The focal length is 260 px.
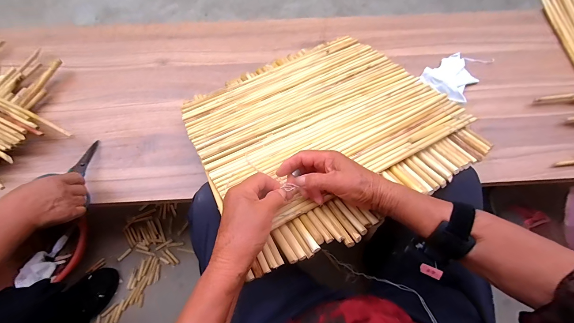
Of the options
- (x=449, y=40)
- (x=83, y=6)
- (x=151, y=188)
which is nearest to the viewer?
(x=151, y=188)

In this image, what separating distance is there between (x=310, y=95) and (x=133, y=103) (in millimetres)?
416

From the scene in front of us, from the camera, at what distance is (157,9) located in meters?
1.037

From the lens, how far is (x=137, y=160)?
55.7cm

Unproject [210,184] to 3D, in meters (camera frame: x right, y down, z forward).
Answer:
(-0.119, 0.035, 0.407)

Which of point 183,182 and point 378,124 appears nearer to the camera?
point 378,124

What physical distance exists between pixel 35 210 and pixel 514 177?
2.842 ft

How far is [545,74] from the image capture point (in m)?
0.617

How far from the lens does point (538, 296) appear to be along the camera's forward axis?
24.6 centimetres

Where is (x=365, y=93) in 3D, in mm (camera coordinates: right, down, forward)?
(157, -135, 524)

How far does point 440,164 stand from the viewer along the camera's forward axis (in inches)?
16.19

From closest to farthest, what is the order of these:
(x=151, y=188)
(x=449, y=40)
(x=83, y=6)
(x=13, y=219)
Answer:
(x=13, y=219) → (x=151, y=188) → (x=449, y=40) → (x=83, y=6)

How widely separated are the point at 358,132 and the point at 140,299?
70.5 centimetres

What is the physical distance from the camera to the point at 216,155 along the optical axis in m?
0.433

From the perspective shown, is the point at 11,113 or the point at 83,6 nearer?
the point at 11,113

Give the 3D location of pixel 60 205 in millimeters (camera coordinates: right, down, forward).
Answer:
(-371, 72, 431)

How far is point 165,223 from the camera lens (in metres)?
0.769

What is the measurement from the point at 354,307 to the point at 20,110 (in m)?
0.745

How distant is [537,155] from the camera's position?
0.539 meters

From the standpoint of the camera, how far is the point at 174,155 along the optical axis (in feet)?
1.854

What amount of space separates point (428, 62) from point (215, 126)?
53.2cm

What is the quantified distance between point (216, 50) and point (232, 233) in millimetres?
555

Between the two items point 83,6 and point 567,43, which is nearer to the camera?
point 567,43
